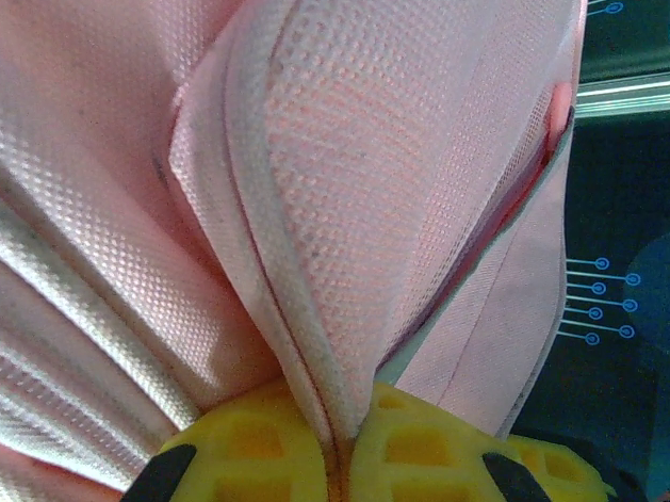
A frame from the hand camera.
3D distance between point 429,491 and point 206,316: 4.5 cm
depth diff point 625,165 - point 357,406: 53.9 cm
depth to point 198,282: 7.1 cm
